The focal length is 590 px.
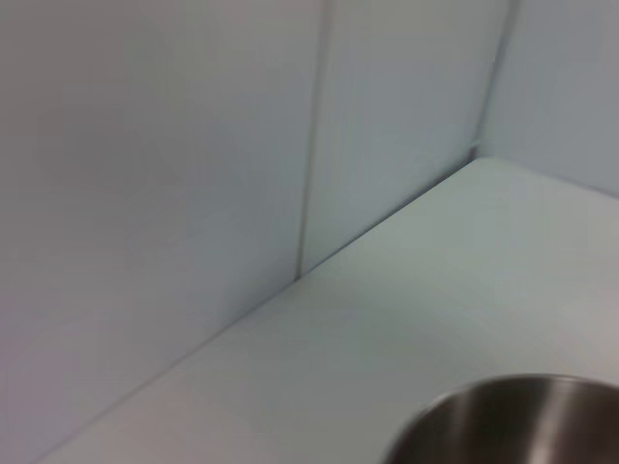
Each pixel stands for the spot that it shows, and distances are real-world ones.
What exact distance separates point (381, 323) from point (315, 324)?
0.06 metres

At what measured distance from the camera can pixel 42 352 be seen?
331mm

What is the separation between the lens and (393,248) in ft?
1.90

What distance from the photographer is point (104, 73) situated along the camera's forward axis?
0.29 metres

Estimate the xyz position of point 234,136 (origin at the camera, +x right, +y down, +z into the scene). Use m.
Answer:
(-0.045, -0.064, 0.386)

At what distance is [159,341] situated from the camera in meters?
0.41

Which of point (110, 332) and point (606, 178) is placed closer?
point (110, 332)

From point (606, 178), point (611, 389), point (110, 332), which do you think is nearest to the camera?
point (611, 389)

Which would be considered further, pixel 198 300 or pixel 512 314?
pixel 512 314

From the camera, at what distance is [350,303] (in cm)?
50.5

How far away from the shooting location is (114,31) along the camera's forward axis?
0.28 meters

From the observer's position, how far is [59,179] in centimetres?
29.2

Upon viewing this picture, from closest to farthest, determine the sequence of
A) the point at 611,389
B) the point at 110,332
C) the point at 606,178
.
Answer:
the point at 611,389 < the point at 110,332 < the point at 606,178

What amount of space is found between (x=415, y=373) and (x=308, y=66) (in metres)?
0.24

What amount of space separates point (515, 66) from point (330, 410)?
529mm

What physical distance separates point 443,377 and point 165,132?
0.878 ft

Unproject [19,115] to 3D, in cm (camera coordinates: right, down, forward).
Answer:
(-12.5, -5.3, 26.3)

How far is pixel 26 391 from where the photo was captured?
0.33 meters

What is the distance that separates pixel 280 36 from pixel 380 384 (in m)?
0.25

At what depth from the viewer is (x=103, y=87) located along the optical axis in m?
0.29

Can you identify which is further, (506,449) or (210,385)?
(210,385)

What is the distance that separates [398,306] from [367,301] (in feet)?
0.09

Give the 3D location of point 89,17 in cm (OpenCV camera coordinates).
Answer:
(-9.7, -9.9, 27.1)
